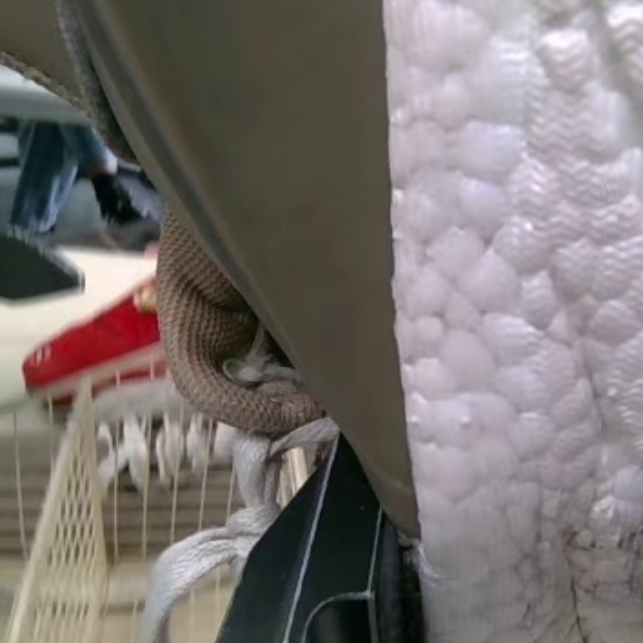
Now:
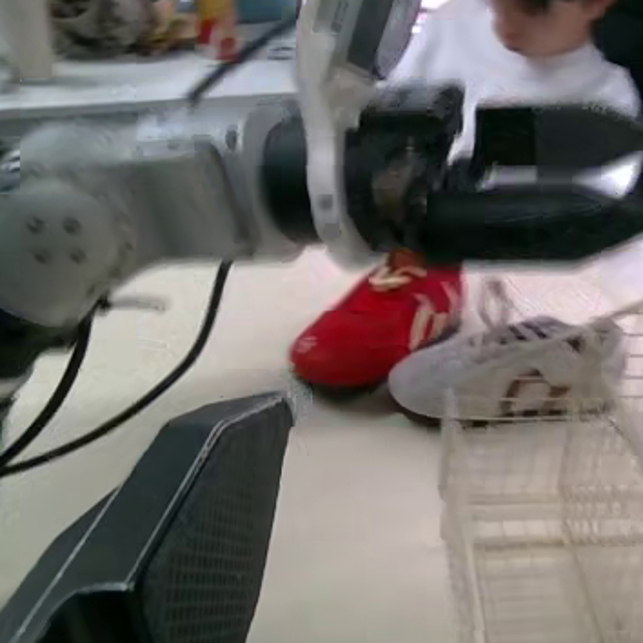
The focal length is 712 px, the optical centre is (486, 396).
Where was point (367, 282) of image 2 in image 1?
[131, 300]
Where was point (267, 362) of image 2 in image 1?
[10, 360]
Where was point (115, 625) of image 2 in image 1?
on the gripper
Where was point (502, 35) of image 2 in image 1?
hidden
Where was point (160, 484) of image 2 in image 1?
on the gripper
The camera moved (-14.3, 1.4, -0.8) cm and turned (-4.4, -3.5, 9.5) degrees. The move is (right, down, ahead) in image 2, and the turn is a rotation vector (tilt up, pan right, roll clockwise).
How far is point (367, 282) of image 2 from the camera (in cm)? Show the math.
Same point in image 1: (131, 300)
Lens distortion: small
Without the rotation = (131, 300) rotated by (4.4, 3.5, -9.5) degrees = (165, 303)
Shift in x = 165 − 367 = -202 px
Pixels from centre = 165 − 486 = -321 px
Depth = (focal length × move right − pixels from centre × move ahead) ÷ shift = (712 × (-14.3) − (-321) × (-0.8)) ÷ (-202) = (-10181.6 − 256.8) ÷ (-202) = -10438.4 ÷ (-202) = 51.7 cm
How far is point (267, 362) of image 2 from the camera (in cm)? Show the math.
Same point in image 1: (10, 360)
Lens distortion: too large to triangulate
Estimated depth ≈ 50.7 cm
